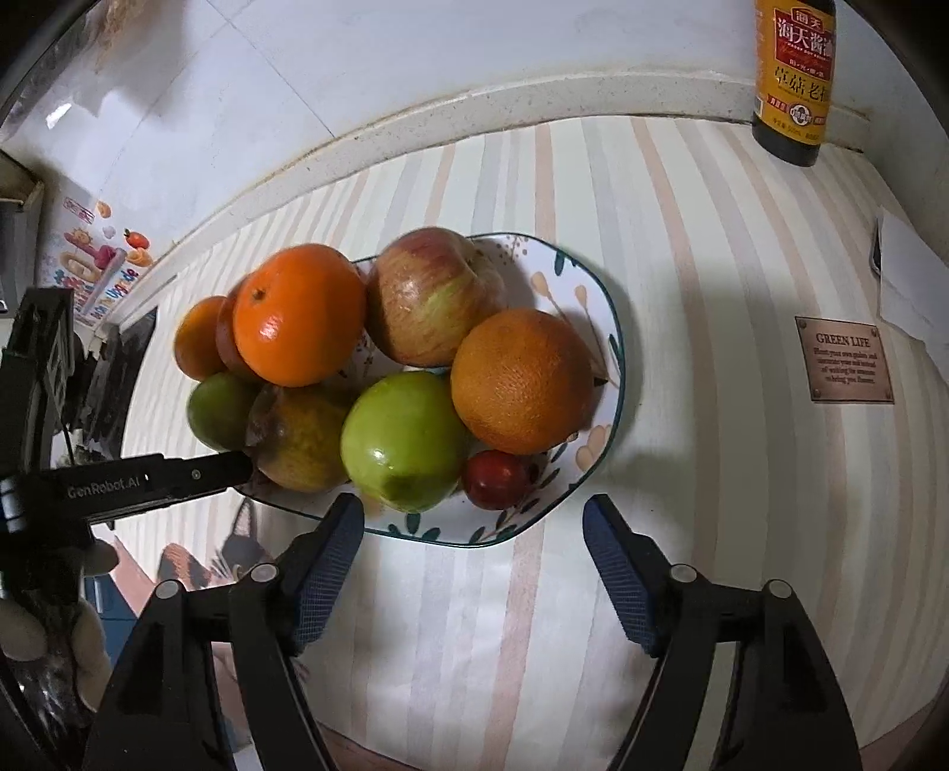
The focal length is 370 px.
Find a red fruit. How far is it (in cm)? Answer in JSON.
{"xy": [495, 479], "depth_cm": 13.9}
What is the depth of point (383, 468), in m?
0.13
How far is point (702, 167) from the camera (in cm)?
18.1
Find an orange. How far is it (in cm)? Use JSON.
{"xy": [522, 380], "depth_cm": 12.0}
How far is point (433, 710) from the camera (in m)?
0.14
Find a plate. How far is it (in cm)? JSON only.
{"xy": [614, 333], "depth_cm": 14.4}
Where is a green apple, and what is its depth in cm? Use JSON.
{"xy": [403, 442], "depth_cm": 13.3}
